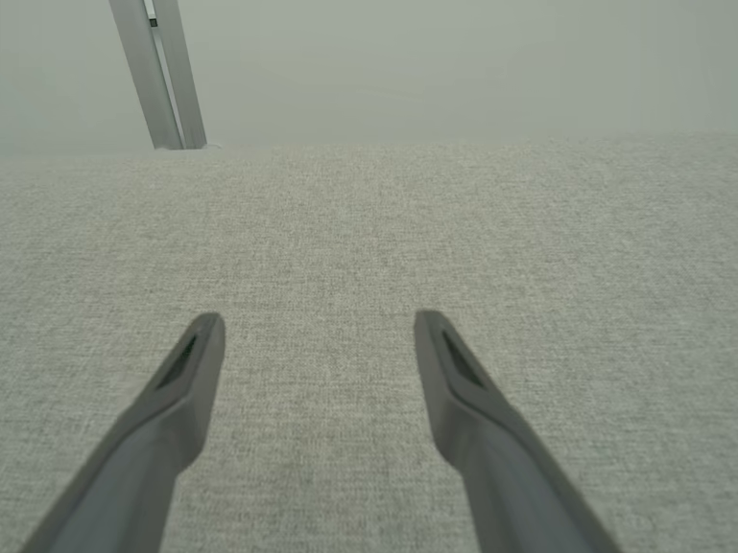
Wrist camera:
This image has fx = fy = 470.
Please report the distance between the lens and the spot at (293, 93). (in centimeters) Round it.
Depth: 60cm.

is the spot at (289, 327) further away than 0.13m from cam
yes

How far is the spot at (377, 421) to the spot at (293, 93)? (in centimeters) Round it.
Estimated: 54cm.

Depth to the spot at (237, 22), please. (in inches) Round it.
Its depth is about 21in.

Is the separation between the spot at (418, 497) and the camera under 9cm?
no

